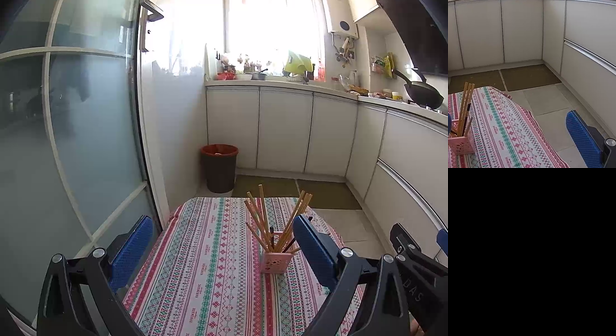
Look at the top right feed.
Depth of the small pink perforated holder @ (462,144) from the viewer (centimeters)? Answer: 35.1 cm.
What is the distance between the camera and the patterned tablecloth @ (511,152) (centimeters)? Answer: 41.3 cm.
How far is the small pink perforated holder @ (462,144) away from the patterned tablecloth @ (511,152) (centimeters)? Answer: 15.6 cm.
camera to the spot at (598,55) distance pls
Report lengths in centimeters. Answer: 72.4 cm.
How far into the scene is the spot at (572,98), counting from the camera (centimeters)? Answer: 109.3 cm.
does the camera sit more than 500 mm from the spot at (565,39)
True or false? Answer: True.
